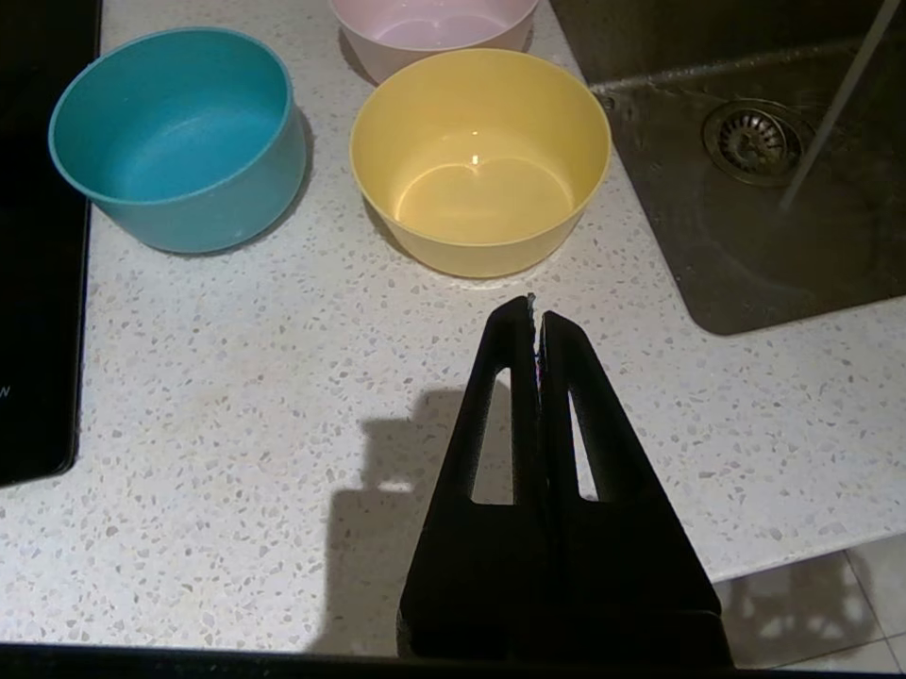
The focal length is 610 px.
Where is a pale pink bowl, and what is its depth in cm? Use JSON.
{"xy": [399, 31], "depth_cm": 37.9}
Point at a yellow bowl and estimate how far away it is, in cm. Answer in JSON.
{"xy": [479, 130], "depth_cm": 32.1}
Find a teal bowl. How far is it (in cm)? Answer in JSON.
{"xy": [177, 135], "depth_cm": 32.6}
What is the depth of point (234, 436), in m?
0.259
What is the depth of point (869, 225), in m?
0.564
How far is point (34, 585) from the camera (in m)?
0.234
